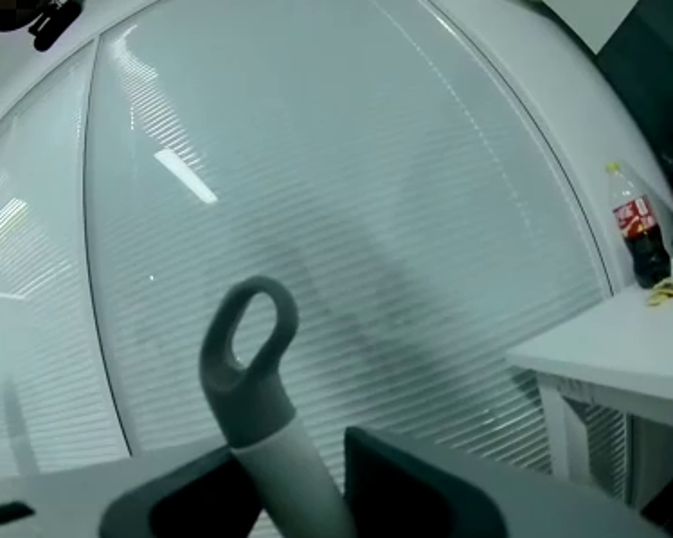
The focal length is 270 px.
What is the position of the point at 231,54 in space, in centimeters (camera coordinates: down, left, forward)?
(-61.3, 28.0, 63.9)

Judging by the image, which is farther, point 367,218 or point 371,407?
point 367,218

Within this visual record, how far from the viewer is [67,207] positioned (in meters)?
0.553

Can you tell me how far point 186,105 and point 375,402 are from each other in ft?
2.743

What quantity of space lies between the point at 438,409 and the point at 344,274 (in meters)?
0.310

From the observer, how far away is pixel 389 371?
470 mm

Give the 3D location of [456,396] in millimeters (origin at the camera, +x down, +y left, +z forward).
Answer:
(234, -229, 457)

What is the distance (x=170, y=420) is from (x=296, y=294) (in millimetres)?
382

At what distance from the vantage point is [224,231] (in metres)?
0.533

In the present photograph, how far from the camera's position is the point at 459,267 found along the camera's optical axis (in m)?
0.506

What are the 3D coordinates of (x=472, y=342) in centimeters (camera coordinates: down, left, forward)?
(13.4, -25.9, 47.7)

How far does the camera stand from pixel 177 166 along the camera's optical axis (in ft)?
1.868

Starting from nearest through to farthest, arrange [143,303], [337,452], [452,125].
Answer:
[337,452], [143,303], [452,125]

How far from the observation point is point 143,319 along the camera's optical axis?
49.8 centimetres

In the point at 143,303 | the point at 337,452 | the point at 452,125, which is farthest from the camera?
the point at 452,125

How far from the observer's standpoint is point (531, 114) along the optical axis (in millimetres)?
563

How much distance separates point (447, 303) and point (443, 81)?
1.767 feet

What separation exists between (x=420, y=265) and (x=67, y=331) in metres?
0.845

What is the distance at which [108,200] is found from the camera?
0.559 m

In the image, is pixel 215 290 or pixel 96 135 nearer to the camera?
pixel 215 290

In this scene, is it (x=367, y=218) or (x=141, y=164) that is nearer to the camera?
(x=367, y=218)

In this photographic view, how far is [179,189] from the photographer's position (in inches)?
21.91

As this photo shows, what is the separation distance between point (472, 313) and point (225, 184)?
567 millimetres
